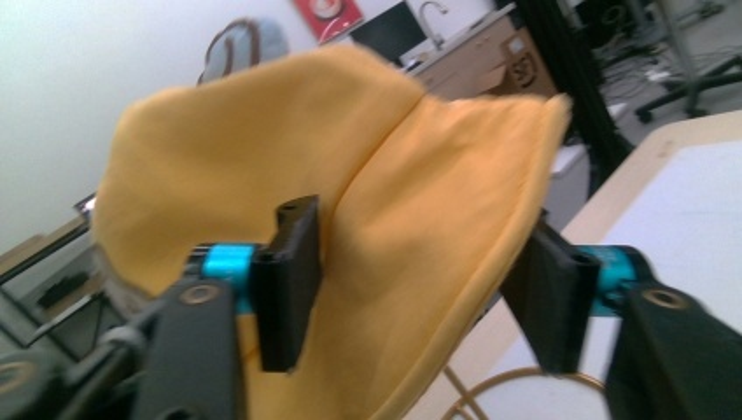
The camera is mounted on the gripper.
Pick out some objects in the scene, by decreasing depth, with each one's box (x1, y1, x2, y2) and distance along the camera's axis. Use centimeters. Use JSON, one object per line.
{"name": "black monitor", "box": [350, 2, 427, 66], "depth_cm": 315.0}
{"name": "cardboard box", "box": [478, 28, 558, 96], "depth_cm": 263.3}
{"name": "black office chair", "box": [635, 0, 742, 122], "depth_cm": 182.8}

